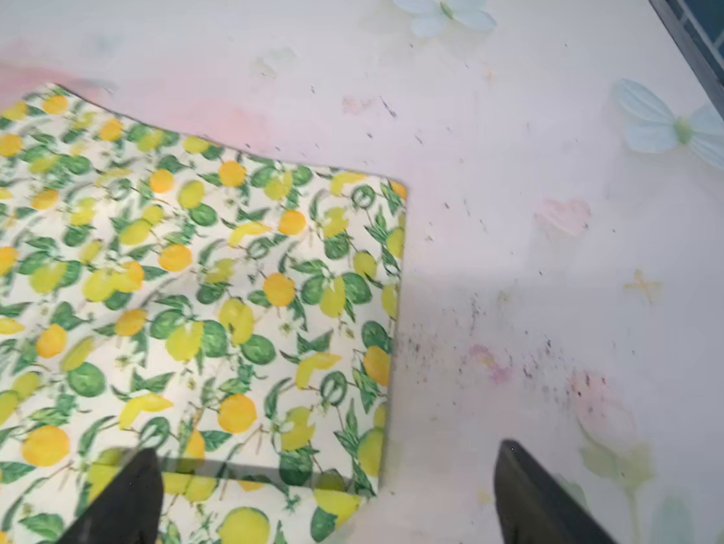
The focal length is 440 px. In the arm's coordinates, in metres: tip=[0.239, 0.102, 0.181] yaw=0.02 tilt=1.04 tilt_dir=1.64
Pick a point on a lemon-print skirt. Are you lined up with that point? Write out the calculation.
Lemon-print skirt: pixel (97, 287)
Spot straight below the gripper: (345, 496)
Gap right in the picture: about -0.176 m
Gap up in the picture: about 0.123 m
Picture right, in the arm's axes = (cos(yaw), sin(yaw)) = (cos(0.02), sin(0.02)) = (1.000, 0.020)
Picture up, in the arm's axes = (-sin(yaw), cos(yaw)) = (-0.020, 1.000)
Move = gap right * picture right + gap up * picture up = -0.176 * (1.000, 0.020) + 0.123 * (-0.020, 1.000) = (-0.178, 0.119) m
Goal = tip + move = (0.239, 0.102) + (-0.178, 0.119) = (0.061, 0.221) m
Distance to move = sqrt((-0.178)^2 + 0.119^2) = 0.214 m
Lined up (within 0.02 m)? 0.214 >= 0.02, so no
